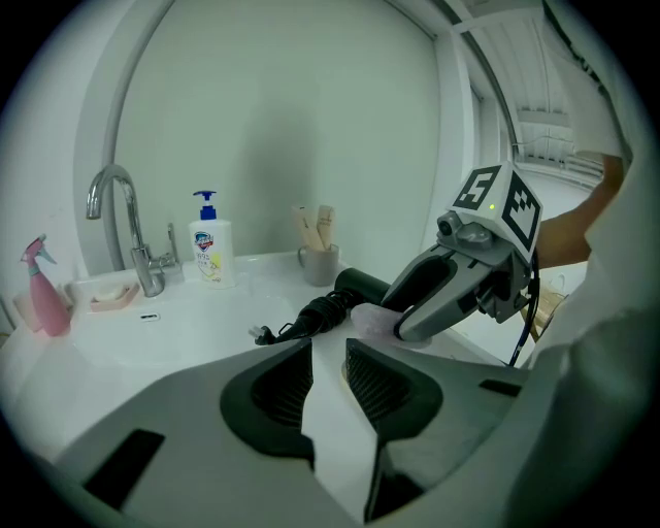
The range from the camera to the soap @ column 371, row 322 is 14 cm.
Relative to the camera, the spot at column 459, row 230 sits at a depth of 13 cm.
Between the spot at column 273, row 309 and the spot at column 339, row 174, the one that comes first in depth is the spot at column 273, row 309.
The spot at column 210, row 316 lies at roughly 24 cm from the camera.
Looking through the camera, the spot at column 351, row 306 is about 28 cm away.
